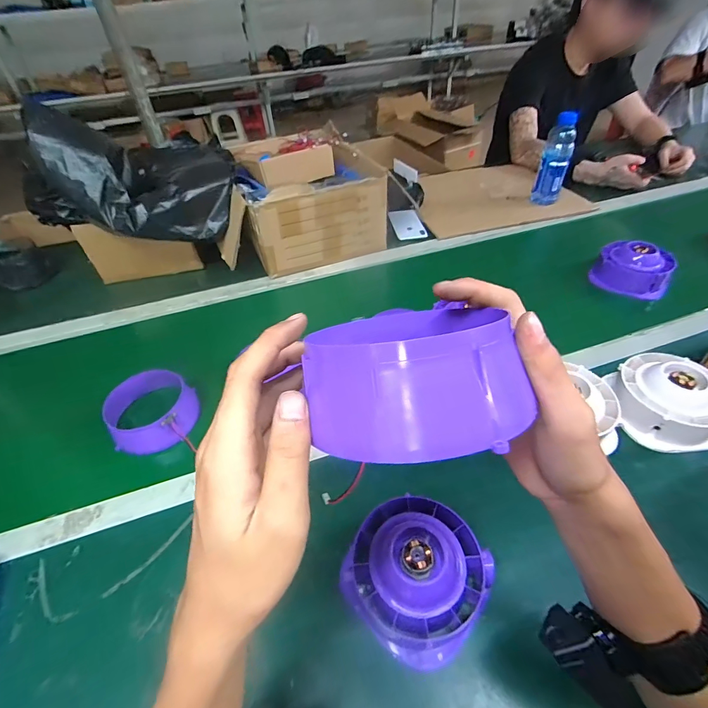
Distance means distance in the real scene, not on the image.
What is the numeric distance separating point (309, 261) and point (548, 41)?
114.9cm

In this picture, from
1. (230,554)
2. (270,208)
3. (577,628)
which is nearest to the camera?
(230,554)

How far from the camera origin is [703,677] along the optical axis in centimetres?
23.3

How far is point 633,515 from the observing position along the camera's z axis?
217 millimetres

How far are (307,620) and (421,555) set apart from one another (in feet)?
0.469

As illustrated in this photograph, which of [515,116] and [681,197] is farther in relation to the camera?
[515,116]

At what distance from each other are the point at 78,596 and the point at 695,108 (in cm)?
227.4

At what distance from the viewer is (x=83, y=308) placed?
88.1cm

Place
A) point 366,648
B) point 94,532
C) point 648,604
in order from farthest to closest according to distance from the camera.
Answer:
point 94,532 > point 366,648 > point 648,604

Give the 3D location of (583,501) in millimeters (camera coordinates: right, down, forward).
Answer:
(131, 84, 212)

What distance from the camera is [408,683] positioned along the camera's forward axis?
357 mm

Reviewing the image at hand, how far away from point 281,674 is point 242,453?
1.024 ft

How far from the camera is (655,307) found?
3.564 ft

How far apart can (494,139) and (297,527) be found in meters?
1.792

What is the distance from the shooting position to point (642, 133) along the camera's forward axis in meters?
1.247

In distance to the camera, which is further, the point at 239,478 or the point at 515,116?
the point at 515,116

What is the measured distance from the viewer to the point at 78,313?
87.7 cm

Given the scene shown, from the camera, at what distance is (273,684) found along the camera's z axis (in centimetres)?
34.4

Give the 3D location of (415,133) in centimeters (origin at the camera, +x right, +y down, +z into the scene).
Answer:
(40.4, -145.3, 245.3)

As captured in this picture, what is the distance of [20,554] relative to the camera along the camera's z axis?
429mm

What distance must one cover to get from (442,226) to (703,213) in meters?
0.754

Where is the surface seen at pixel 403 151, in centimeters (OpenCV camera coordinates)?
(22.3, -92.0, 168.5)

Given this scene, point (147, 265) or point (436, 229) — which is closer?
point (147, 265)
